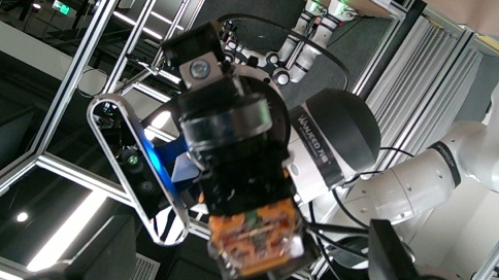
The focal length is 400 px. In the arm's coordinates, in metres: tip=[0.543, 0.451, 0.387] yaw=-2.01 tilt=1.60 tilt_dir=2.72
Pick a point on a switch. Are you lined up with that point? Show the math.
Switch: at (255, 230)
Spot straight below the gripper: (277, 190)
Gap right in the picture: about -0.001 m
Gap up in the picture: about 0.007 m, after correcting for the viewing angle (in raw pixels, the point is below the landing spot)
Picture right, in the arm's axes = (cos(yaw), sin(yaw)) = (cos(-2.01), sin(-2.01)) = (-0.425, -0.905)
Picture up, in the arm's axes = (-sin(yaw), cos(yaw)) = (0.905, -0.425)
Move = gap right * picture right + gap up * picture up = -0.001 * (-0.425, -0.905) + 0.007 * (0.905, -0.425) = (0.007, -0.002) m
New position = tip + move = (0.543, 0.451) + (0.007, -0.002) = (0.550, 0.449) m
Distance to move = sqrt(0.007^2 + (-0.002)^2) = 0.007 m
Lined up (within 0.02 m)? 0.007 < 0.02, so yes
